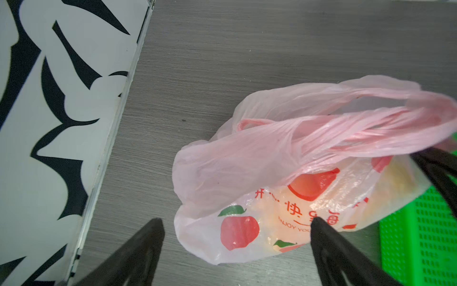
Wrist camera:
Measured from the fingertips, the fruit at (308, 185) is 11.5 centimeters away.
I need to move sideways to line up with the green perforated basket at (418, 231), and the move is 22.6 centimeters right.
The fingertips would draw level with the green perforated basket after a forward move of 6.1 centimeters.
